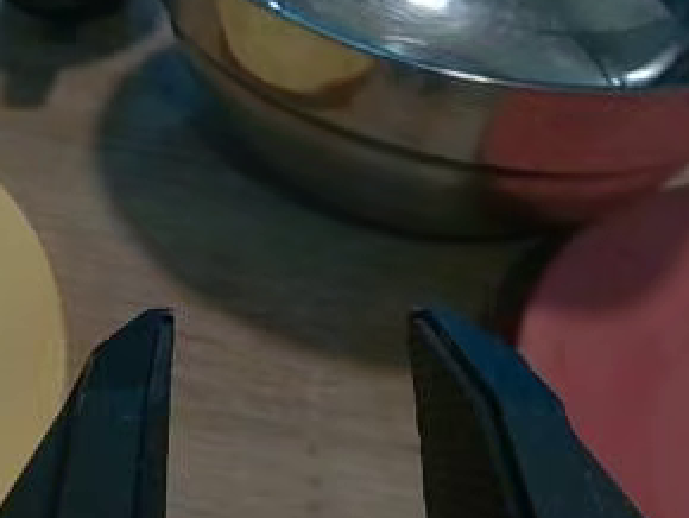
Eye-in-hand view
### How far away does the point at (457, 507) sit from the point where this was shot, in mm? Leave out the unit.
90

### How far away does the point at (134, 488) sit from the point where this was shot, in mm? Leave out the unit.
74

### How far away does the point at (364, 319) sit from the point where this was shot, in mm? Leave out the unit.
234

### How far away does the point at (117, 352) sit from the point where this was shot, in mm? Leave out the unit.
89

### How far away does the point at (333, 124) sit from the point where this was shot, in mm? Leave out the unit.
231

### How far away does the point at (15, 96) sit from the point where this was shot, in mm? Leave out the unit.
279

